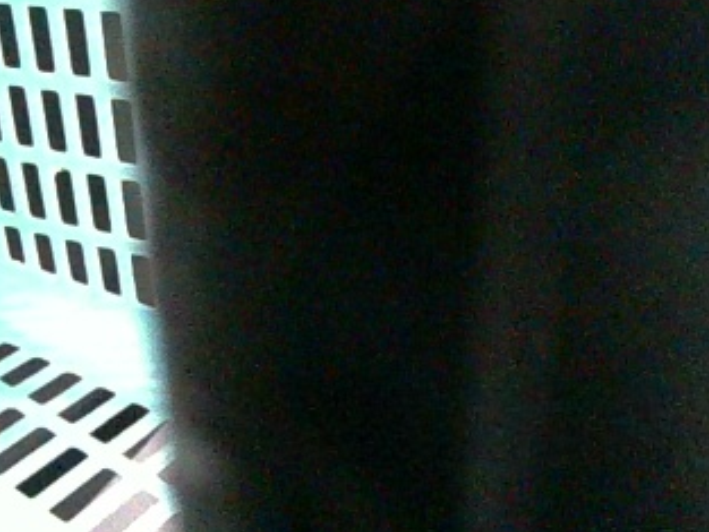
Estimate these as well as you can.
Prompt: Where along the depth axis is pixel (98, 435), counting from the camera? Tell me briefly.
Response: About 11.2 inches.

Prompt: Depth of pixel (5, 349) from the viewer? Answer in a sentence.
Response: That's 12.5 inches.

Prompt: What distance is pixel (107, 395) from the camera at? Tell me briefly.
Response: Approximately 12.1 inches.

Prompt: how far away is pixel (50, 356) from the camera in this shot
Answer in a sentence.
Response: The depth is 12.6 inches.

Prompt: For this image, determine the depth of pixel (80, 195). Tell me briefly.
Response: Depth: 12.6 inches.

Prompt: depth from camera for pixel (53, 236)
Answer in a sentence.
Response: The camera is 12.8 inches from pixel (53, 236).

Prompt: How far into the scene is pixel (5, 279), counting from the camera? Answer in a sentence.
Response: The camera is 13.0 inches from pixel (5, 279).

